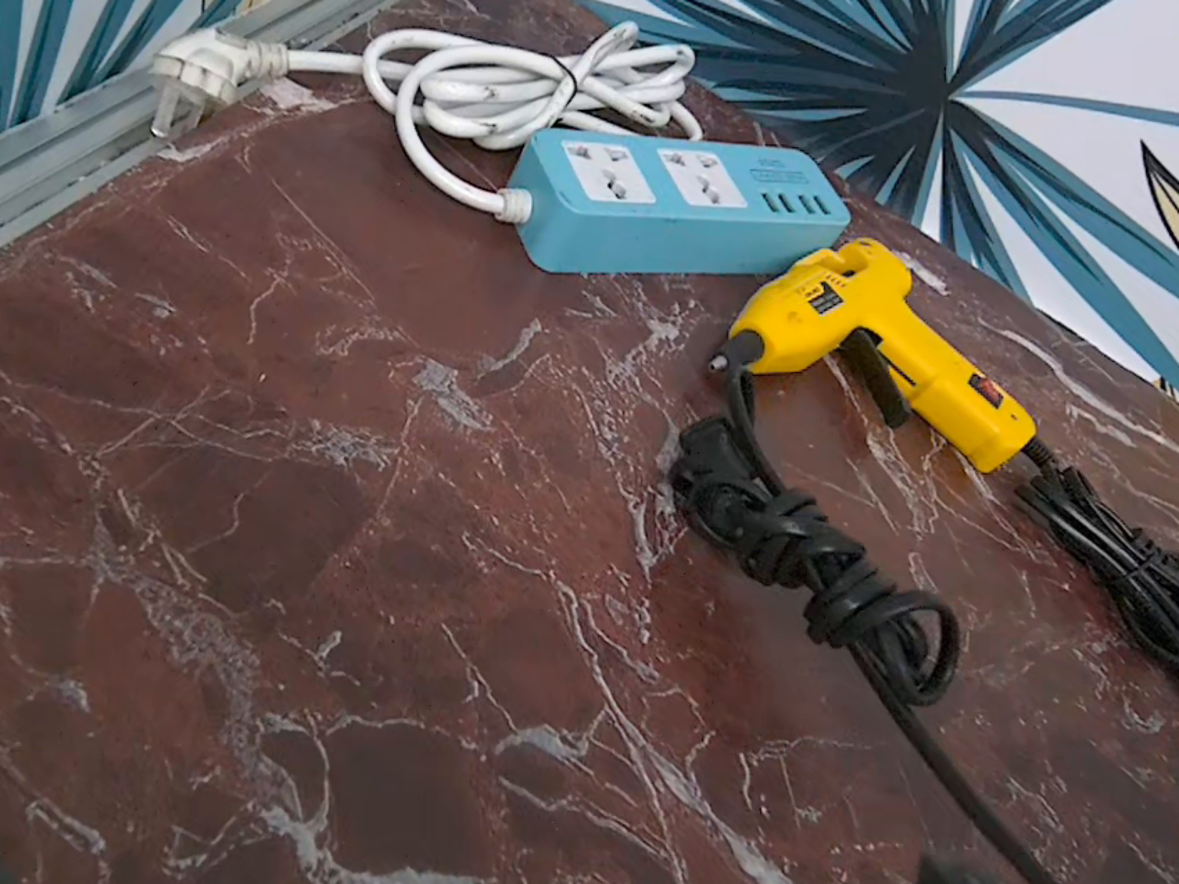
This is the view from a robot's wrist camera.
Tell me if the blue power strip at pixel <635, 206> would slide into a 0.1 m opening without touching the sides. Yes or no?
Yes.
